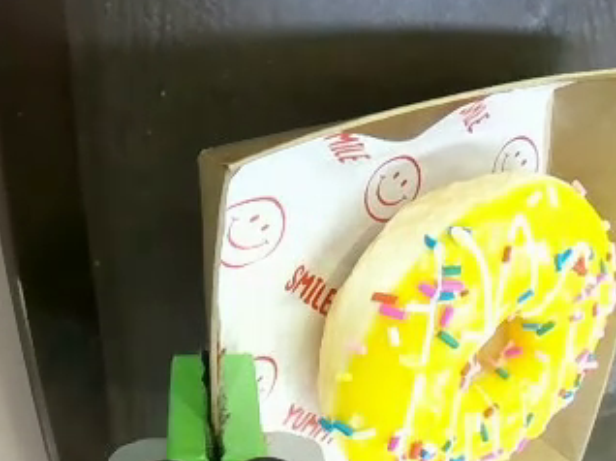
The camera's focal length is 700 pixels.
(1) Along the viewing direction, how far away is pixel (x=394, y=241) (cm)? Tell me briefly.
Solution: 16.4 cm.
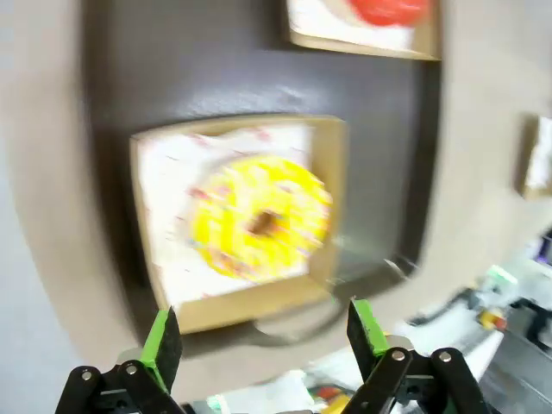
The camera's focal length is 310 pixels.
(2) Along the viewing direction, how far away is pixel (x=526, y=117) (cm)? Tell me briefly.
Solution: 37.6 cm.
